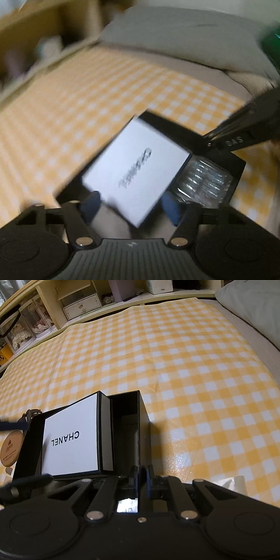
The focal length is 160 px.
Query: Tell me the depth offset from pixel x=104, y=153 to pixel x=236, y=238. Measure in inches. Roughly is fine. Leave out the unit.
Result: -5
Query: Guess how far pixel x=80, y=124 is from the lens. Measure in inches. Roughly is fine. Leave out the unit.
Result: 13
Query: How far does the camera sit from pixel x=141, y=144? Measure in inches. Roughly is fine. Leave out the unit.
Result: 8
